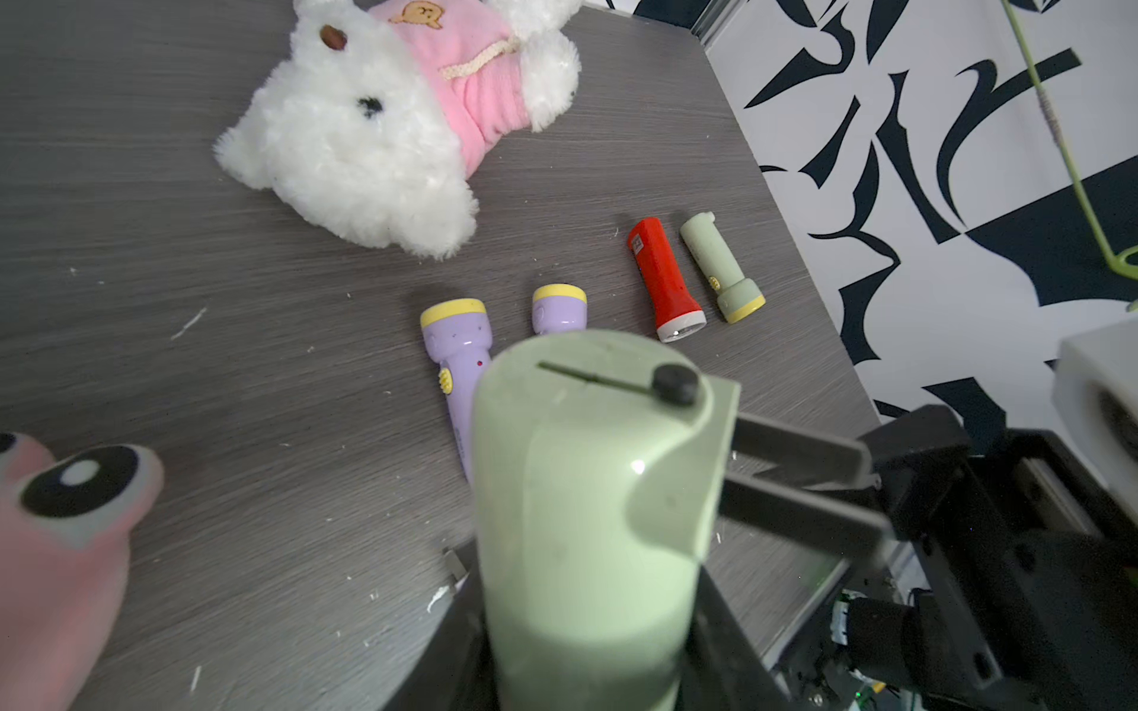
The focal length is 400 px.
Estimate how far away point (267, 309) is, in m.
0.256
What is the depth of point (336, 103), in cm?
21.7
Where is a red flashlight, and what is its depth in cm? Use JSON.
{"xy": [681, 319], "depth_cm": 38.1}
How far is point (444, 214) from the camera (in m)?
0.255
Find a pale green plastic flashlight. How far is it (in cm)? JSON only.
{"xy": [741, 300], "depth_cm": 44.1}
